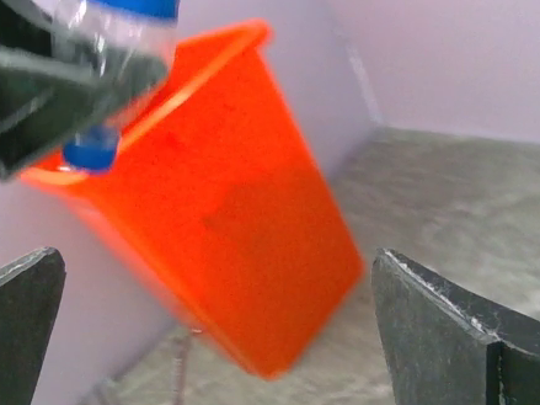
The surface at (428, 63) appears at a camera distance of 0.886 m.
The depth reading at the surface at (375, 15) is 0.905 m.
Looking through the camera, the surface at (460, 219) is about 0.764 m away.
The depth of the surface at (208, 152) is 0.575 m.
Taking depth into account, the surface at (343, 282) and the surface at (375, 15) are 0.460 m apart.
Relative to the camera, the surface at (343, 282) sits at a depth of 0.748 m.
